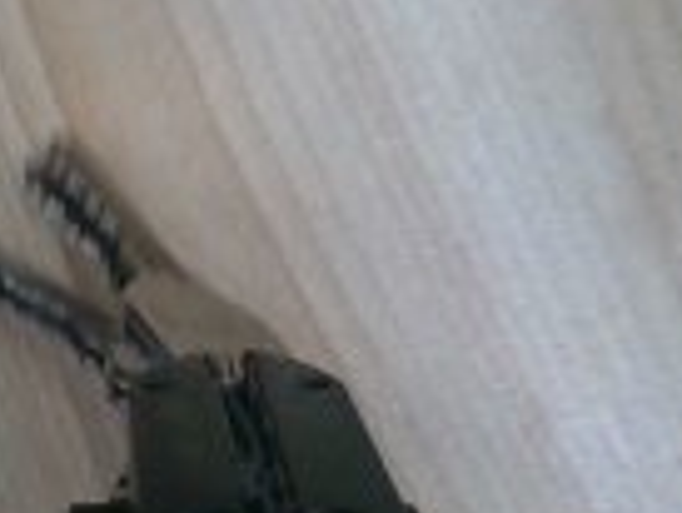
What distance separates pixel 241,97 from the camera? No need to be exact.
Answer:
Approx. 6 inches.
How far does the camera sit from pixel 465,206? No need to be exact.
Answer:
Approx. 6 inches.
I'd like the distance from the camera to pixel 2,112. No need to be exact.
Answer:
Approx. 6 inches.
